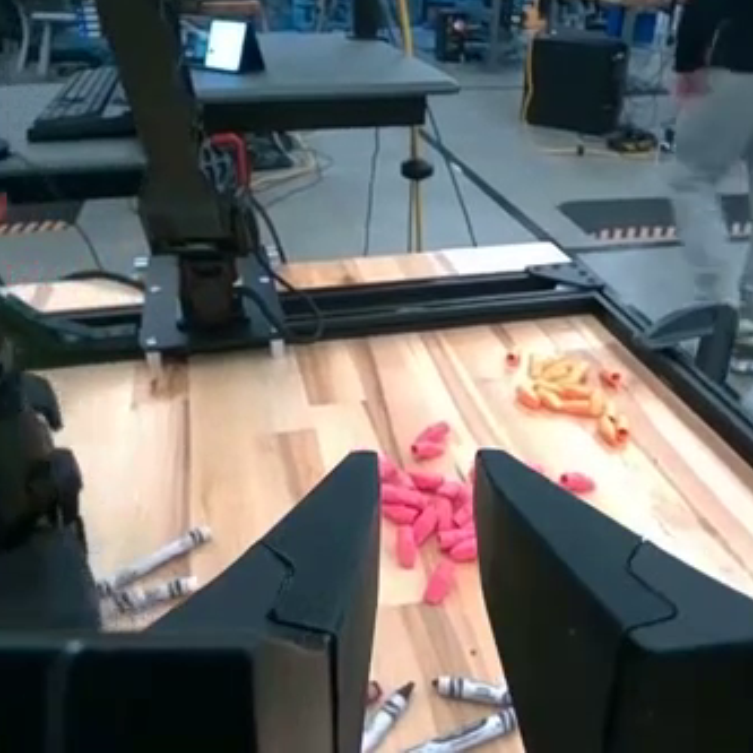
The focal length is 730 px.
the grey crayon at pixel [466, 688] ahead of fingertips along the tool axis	0.180 m.
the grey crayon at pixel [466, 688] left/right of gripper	Right.
